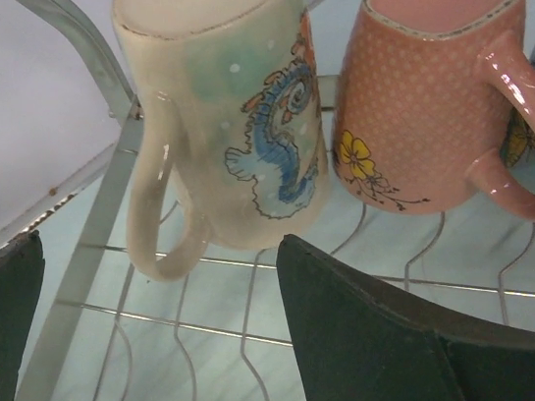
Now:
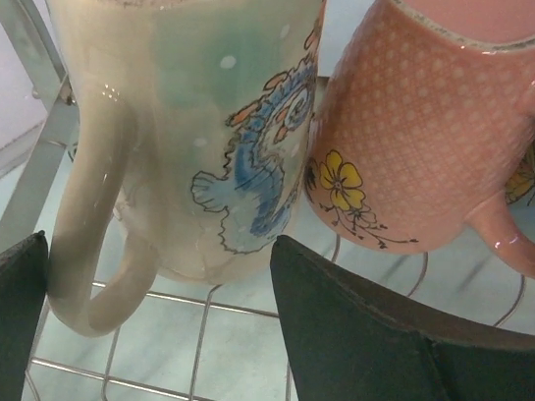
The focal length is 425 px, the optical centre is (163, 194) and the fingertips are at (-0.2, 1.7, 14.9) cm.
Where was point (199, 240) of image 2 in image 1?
[238, 206]
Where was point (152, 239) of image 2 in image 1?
[203, 208]
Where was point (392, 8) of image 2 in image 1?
[366, 16]
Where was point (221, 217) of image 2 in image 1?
[252, 185]
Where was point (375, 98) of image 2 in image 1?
[366, 84]
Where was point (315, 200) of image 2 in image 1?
[341, 176]
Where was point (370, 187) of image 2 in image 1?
[377, 156]
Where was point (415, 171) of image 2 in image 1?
[407, 137]
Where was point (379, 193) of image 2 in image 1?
[385, 160]
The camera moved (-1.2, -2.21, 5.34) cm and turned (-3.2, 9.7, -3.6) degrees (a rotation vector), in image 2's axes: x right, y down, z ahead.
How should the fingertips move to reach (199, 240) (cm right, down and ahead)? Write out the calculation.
Same point in image 1: (238, 206)
Lens distortion: small
Without the rotation = (238, 206) rotated by (3.2, -9.7, 3.6) degrees = (165, 185)
Shift in y = 185 - 240 = -55 px
Pixels from centre = 185 - 194 = -9 px
Depth = (focal length * move down - pixels from centre * move ahead) / shift = (425 * (-2.21) - (-9) * 5.34) / (-55) = (-939.25 - (-48.06)) / (-55) = -891.19 / (-55) = 16.2 cm
Right of the camera = (x - centre x) * depth / focal length = (199 - 163) * 16.2 / 425 = 1.4 cm
Down from the camera = (y - centre y) * depth / focal length = (240 - 194) * 16.2 / 425 = 1.8 cm
From the fingertips = (right, down, depth) - fingertips = (1.4, 1.8, 16.2) - (-0.2, 1.7, 14.9) = (1.6, 0.1, 1.3) cm
Would the fingertips close on that exact spot? maybe
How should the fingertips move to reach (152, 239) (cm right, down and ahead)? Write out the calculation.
Same point in image 1: (203, 208)
Lens distortion: small
Without the rotation = (203, 208) rotated by (3.2, -9.7, 3.6) degrees = (131, 184)
Shift in y = 184 - 239 = -55 px
Pixels from centre = 184 - 194 = -10 px
Depth = (focal length * move down - pixels from centre * move ahead) / shift = (425 * (-2.21) - (-10) * 5.34) / (-55) = (-939.25 - (-53.4)) / (-55) = -885.85 / (-55) = 16.1 cm
Right of the camera = (x - centre x) * depth / focal length = (152 - 163) * 16.1 / 425 = -0.4 cm
Down from the camera = (y - centre y) * depth / focal length = (239 - 194) * 16.1 / 425 = 1.7 cm
From the fingertips = (right, down, depth) - fingertips = (-0.4, 1.7, 16.1) - (-0.2, 1.7, 14.9) = (-0.2, 0.0, 1.2) cm
Would the fingertips close on that exact spot? maybe
